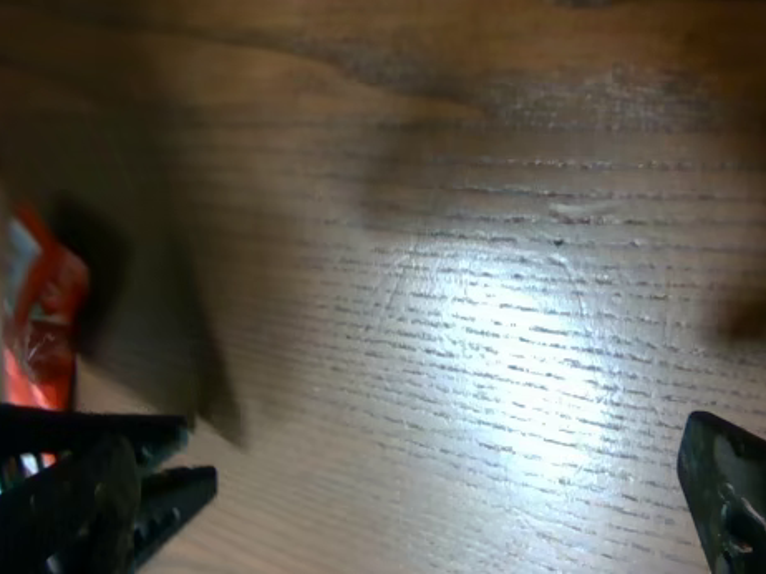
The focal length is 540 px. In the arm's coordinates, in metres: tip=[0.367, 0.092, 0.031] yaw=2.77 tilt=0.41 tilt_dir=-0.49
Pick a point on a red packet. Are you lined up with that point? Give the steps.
Red packet: at (47, 291)
Spot straight below the gripper: (464, 354)
Gap right in the picture ~ -0.143 m
Gap up in the picture ~ -0.004 m
Picture right, in the arm's axes = (cos(yaw), sin(yaw)) = (cos(2.77), sin(2.77)) = (-0.932, 0.363)
Picture up, in the arm's axes = (-sin(yaw), cos(yaw)) = (-0.363, -0.932)
Move = gap right * picture right + gap up * picture up = -0.143 * (-0.932, 0.363) + (-0.004) * (-0.363, -0.932) = (0.135, -0.048) m
New position = tip + move = (0.367, 0.092) + (0.135, -0.048) = (0.502, 0.044) m
Length of the move = sqrt(0.135**2 + (-0.048)**2) = 0.143 m
Lined up (within 0.02 m)? 0.143 >= 0.02, so no
